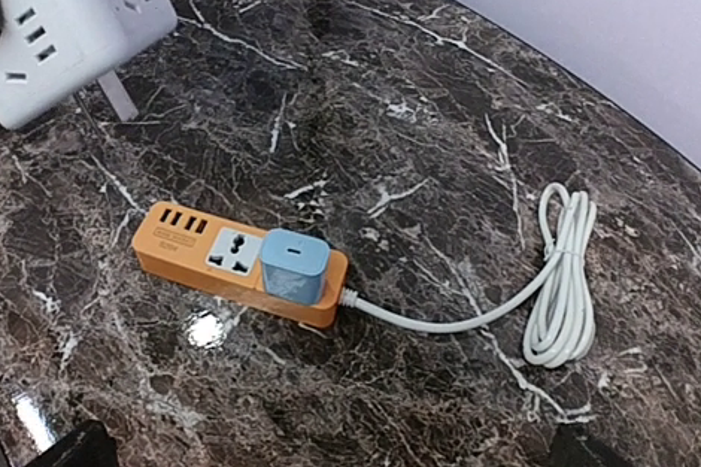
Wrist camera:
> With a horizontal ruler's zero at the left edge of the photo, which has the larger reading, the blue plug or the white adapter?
The blue plug.
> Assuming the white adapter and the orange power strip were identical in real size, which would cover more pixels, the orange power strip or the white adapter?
The white adapter.
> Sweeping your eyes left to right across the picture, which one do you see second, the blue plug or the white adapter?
The blue plug.
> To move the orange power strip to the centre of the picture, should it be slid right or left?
Right.
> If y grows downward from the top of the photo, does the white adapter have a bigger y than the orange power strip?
No.
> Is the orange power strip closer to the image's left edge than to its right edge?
Yes.
